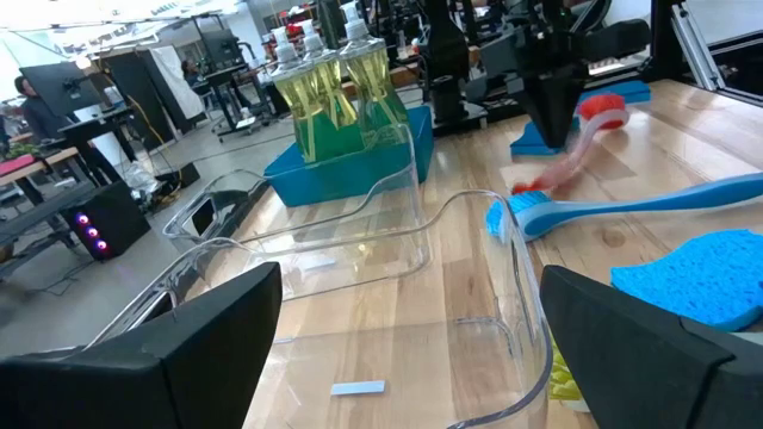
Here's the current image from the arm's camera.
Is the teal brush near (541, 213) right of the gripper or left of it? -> right
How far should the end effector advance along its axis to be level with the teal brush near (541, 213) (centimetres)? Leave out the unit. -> 25.4
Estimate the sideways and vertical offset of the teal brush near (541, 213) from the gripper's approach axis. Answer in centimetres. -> right by 14.0 and down by 6.7
